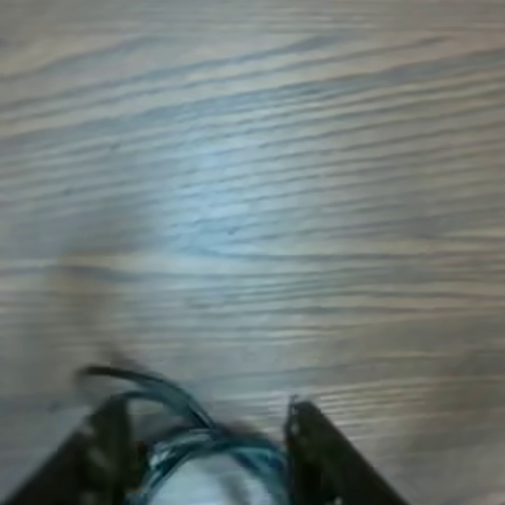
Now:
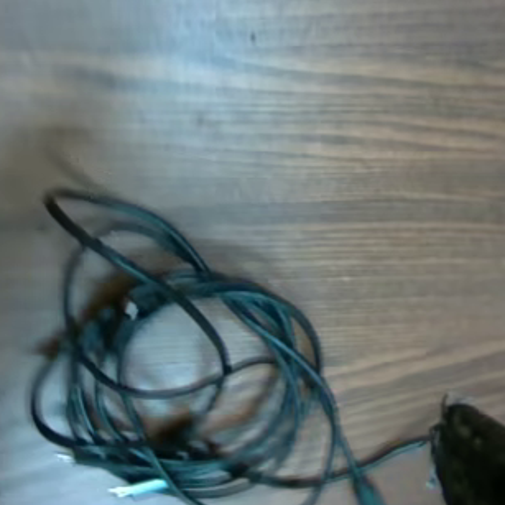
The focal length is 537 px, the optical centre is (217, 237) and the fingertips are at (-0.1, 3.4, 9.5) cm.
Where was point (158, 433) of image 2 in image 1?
out of view
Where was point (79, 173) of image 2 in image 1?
[89, 355]
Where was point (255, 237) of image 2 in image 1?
[253, 401]
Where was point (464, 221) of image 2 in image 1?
[445, 375]
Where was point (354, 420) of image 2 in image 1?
out of view
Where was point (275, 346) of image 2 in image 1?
[283, 497]
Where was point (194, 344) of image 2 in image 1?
[212, 495]
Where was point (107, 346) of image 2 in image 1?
out of view
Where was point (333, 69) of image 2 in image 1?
[304, 251]
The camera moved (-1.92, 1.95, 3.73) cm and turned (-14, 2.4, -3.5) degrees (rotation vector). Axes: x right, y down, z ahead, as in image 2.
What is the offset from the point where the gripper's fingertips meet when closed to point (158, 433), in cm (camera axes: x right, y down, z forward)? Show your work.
Same point in image 1: out of view, so can't triangulate
Depth ≈ 29.8 cm
Right of the camera = (x − centre x) × depth / focal length = (158 − 217) × 29.8 / 537 = -3.3 cm
Down from the camera = (y − centre y) × depth / focal length = (433 − 237) × 29.8 / 537 = 10.9 cm
From the fingertips = (right, down, depth) − fingertips = (-3.3, 10.9, 29.8) − (-0.1, 3.4, 9.5) = (-3.2, 7.5, 20.3) cm
Between the fingers? no
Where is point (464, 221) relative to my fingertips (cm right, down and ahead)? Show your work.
Same point in image 1: (445, 375)
Lens distortion: small
With the camera's turn undone = (445, 375) rotated by (14, -2.4, 3.5) degrees = (407, 252)
Shift in x = 407 − 464 = -57 px
Pixels from centre = 407 − 217 = 190 px
Depth = (focal length × move right − pixels from centre × move ahead) / shift = (537 × (-1.92) − 190 × 3.73) / (-57) = (-1031.04 − 708.7) / (-57) = -1739.74 / (-57) = 30.5 cm
Right of the camera ≈ 14.2 cm
Down from the camera ≈ -0.9 cm
From the fingertips = (right, down, depth) − fingertips = (14.2, -0.9, 30.5) − (-0.1, 3.4, 9.5) = (14.3, -4.3, 21.0) cm
Between the fingers? no
